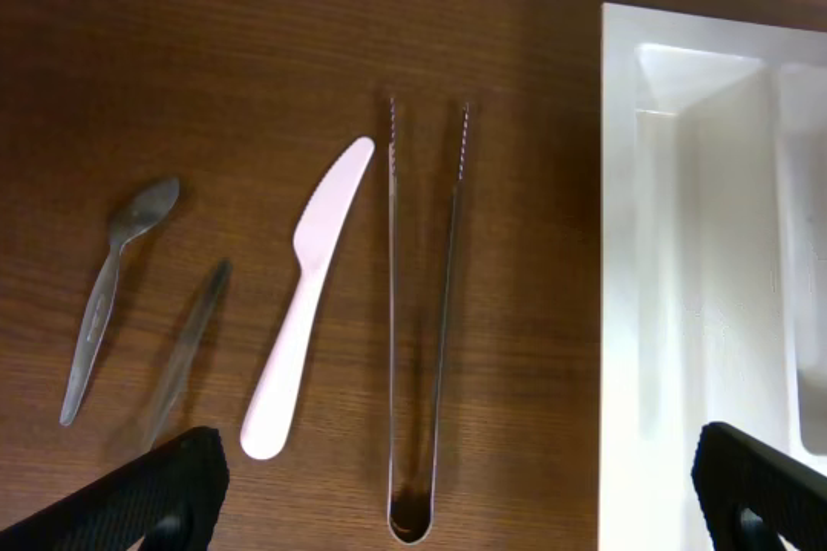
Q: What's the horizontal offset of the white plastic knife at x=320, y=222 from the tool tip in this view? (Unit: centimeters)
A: I'd say 7.5 centimeters to the left.
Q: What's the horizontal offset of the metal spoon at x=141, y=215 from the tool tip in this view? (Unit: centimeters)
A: I'd say 16.5 centimeters to the left.
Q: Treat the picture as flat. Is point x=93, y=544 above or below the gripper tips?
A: In the picture, point x=93, y=544 is below the gripper tips.
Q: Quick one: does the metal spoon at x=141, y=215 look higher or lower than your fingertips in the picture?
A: In the picture, the metal spoon at x=141, y=215 appears higher than the fingertips.
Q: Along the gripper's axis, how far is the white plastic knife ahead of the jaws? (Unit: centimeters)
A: Roughly 17.7 centimeters.
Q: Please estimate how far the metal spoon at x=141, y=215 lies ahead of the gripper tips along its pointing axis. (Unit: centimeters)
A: Close to 17.1 centimeters.
